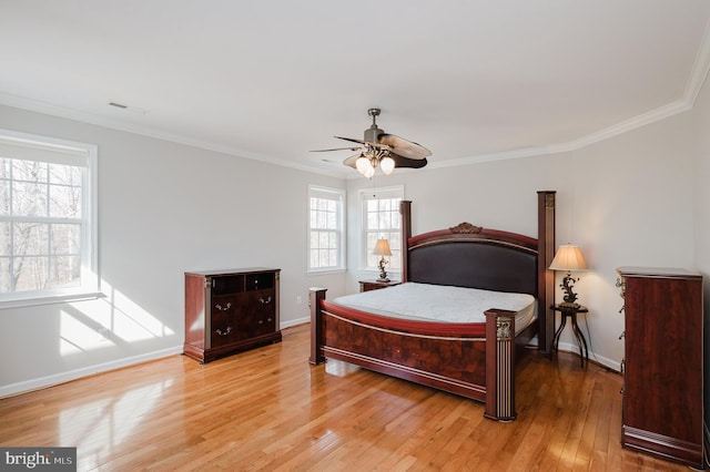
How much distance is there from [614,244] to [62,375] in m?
5.65

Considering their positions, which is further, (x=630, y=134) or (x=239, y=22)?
(x=630, y=134)

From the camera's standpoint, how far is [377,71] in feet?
8.36

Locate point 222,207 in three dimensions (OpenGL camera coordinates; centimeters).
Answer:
(-173, 37, -469)

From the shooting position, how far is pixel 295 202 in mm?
5656

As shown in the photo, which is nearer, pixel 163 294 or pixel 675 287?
pixel 675 287

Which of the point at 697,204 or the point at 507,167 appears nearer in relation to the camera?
the point at 697,204

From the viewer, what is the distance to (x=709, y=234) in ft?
8.26

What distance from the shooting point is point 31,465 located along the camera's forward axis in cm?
220

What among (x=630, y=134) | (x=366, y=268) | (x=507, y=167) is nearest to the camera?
(x=630, y=134)

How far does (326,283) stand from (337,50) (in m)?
4.35

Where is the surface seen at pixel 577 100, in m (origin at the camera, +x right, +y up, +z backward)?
(1.89, 1.16, -3.06)

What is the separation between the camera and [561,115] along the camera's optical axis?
344 cm

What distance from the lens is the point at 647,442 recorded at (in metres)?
2.30

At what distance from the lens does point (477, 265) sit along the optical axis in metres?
4.79

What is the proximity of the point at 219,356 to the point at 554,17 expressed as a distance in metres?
4.23

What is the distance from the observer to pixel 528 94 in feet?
9.70

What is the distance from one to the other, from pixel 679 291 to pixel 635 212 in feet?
5.32

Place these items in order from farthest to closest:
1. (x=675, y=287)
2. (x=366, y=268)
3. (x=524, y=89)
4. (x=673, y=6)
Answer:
(x=366, y=268) > (x=524, y=89) > (x=675, y=287) > (x=673, y=6)

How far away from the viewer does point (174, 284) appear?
13.8 ft

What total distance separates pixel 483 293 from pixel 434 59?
2.94 meters

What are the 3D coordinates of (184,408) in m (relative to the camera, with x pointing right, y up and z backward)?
(-1.37, -1.38, -2.88)

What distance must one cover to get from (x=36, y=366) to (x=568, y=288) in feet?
17.7
